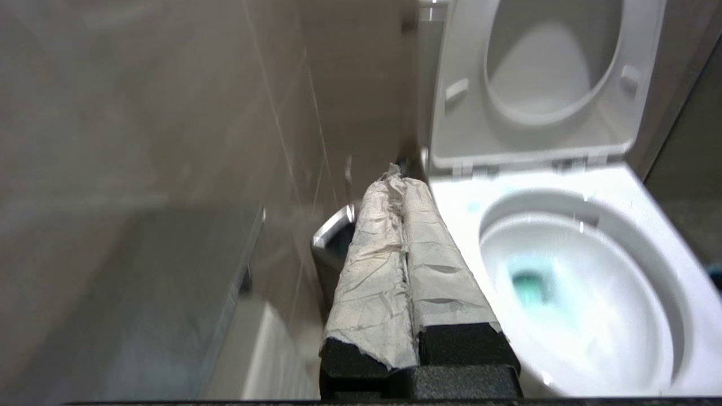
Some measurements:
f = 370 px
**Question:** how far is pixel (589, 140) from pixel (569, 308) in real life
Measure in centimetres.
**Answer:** 32.6 centimetres

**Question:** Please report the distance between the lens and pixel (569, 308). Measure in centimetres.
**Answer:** 69.0 centimetres

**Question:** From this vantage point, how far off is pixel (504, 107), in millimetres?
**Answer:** 680 millimetres

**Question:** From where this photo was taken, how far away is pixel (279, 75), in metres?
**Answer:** 0.707 metres

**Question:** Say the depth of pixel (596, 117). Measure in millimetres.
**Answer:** 678 millimetres

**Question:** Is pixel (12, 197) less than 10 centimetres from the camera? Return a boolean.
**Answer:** false

